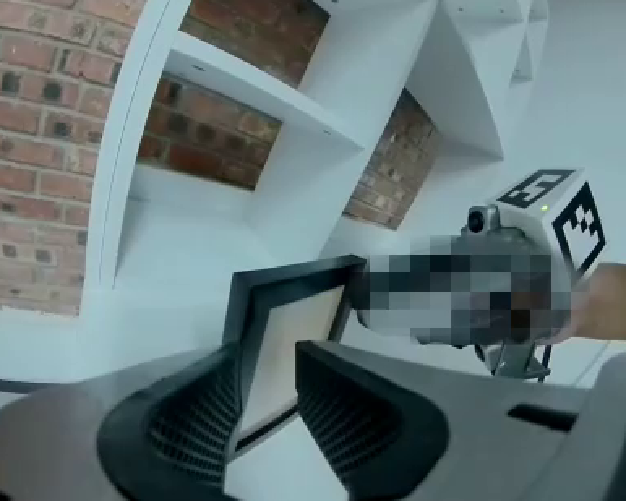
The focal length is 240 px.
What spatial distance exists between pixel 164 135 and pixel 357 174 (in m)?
0.386

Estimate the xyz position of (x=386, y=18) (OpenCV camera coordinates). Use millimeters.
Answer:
(130, -348, 281)

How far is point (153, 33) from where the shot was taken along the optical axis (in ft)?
0.374

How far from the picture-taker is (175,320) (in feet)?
0.758

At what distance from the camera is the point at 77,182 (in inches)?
13.04

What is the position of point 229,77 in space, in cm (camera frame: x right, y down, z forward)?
(-7.2, -16.0, 18.3)

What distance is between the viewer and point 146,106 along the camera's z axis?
14.4 cm

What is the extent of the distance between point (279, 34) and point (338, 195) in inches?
15.80

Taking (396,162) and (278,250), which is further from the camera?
(396,162)

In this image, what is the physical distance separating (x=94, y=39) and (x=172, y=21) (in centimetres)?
33.3

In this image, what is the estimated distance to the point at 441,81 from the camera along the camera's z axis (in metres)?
0.493

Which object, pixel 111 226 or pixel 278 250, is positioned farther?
pixel 278 250

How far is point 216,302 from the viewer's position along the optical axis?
286 millimetres

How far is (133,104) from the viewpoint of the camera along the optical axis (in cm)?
13.7

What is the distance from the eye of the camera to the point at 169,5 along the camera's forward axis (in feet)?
0.353

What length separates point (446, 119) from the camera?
2.317 ft

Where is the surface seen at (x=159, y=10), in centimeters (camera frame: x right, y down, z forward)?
(-10.5, -17.6, 10.6)

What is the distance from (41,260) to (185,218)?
384mm

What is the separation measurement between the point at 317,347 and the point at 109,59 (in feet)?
1.739

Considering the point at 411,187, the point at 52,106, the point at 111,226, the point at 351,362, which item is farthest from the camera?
the point at 411,187

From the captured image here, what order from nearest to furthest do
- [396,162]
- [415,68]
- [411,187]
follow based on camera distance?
[415,68]
[396,162]
[411,187]

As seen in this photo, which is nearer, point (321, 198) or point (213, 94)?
point (321, 198)

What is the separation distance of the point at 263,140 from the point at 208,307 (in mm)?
431
